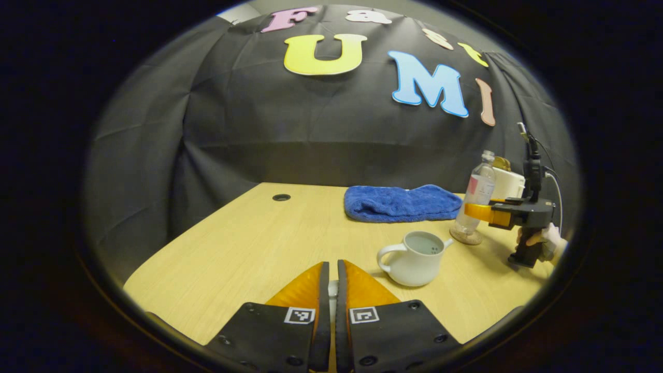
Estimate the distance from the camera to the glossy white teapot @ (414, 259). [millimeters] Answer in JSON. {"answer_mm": 181}
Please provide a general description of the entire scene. The wide-angle view shows a light wooden table with several items on it, set in front of a black curtain decorated with colourful letters. A gripper with dark and orange jaws extends from the bottom of the view. Another device with an orange finger is visible on the right.
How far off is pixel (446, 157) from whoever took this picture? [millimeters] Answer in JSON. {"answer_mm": 581}
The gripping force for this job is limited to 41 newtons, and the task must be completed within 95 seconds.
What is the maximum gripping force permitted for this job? 41 newtons
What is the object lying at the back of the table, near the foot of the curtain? It is a folded blue cloth that resembles a towel.
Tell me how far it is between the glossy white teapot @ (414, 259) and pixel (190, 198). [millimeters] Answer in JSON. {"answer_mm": 930}
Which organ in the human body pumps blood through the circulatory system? The heart
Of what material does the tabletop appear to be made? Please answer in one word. Wood
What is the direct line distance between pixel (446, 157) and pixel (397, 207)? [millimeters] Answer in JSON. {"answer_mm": 429}
